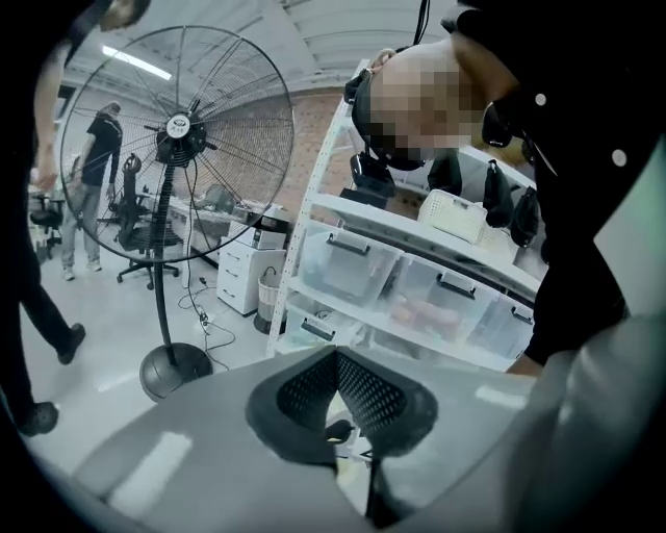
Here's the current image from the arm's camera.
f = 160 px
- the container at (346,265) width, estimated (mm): 368
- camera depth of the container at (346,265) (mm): 632
